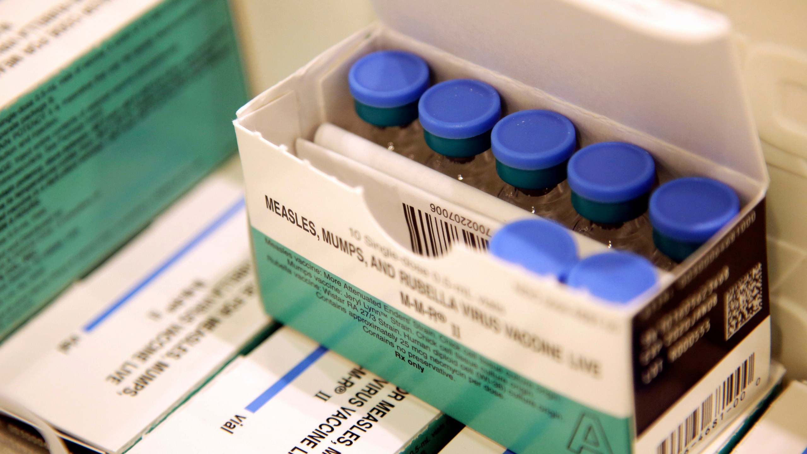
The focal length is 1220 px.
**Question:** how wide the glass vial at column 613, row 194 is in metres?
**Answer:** 0.015 metres

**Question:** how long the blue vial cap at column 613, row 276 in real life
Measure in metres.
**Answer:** 0.015 metres

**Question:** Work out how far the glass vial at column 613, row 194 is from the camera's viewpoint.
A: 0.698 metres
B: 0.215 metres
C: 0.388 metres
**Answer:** B

